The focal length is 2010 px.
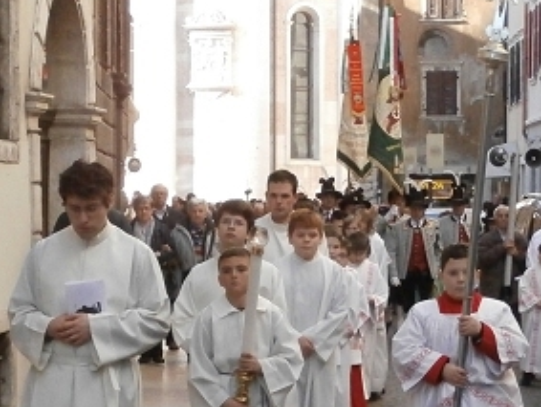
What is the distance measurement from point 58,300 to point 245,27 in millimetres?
56189

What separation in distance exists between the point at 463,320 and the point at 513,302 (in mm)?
16699

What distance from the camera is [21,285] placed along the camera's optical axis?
8631 mm

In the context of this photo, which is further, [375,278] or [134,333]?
[375,278]

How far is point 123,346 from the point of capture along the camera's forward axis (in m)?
8.46

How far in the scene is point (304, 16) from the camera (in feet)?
212

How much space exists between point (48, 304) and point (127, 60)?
2155 cm

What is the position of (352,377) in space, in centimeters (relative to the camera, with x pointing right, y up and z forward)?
(65, -138, 1597)

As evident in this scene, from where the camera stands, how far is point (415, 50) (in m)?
64.4

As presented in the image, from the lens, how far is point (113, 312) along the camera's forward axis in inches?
336

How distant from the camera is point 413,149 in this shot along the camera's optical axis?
63455 millimetres

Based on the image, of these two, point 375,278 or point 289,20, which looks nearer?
point 375,278

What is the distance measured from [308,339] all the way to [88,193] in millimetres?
3100

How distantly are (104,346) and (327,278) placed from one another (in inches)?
149

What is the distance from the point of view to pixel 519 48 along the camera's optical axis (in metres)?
54.6

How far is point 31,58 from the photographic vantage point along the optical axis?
16319 mm

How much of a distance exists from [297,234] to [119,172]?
16.7m

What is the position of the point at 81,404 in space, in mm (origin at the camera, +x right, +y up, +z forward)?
(-788, -837, 8428)

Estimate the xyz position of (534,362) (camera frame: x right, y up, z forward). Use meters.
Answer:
(2.68, -1.61, 20.31)

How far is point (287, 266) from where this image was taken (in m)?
12.3

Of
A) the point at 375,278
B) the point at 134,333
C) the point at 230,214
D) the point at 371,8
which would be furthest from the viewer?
the point at 371,8

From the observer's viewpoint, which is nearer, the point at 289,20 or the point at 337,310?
the point at 337,310

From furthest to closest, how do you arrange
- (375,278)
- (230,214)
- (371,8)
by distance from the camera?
1. (371,8)
2. (375,278)
3. (230,214)
